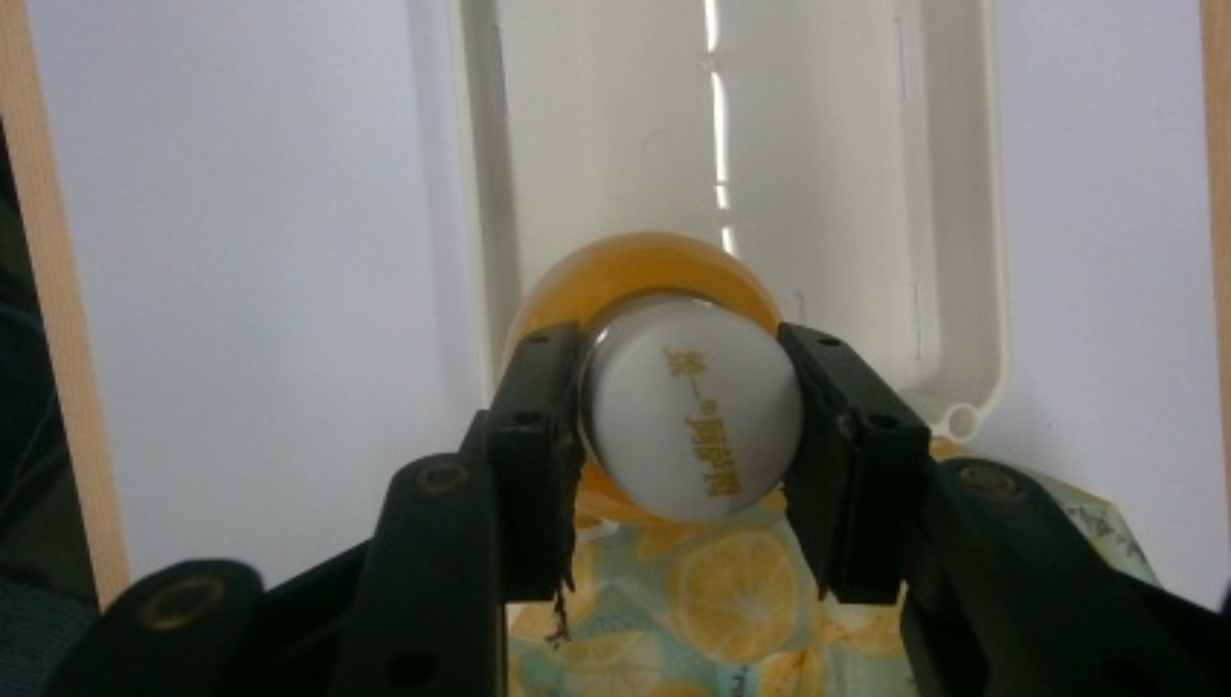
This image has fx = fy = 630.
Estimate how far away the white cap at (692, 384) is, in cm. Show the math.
True size ~ 3.2 cm
Edges: (692, 300), (692, 521)
Size in pixels = 521 - 300 = 221 px
Distance = focal length * true size / size in pixels = 630 * 3.2 / 221 = 9.1 cm
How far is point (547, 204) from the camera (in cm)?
25.6
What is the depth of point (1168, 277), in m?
0.306
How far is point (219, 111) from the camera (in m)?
0.235
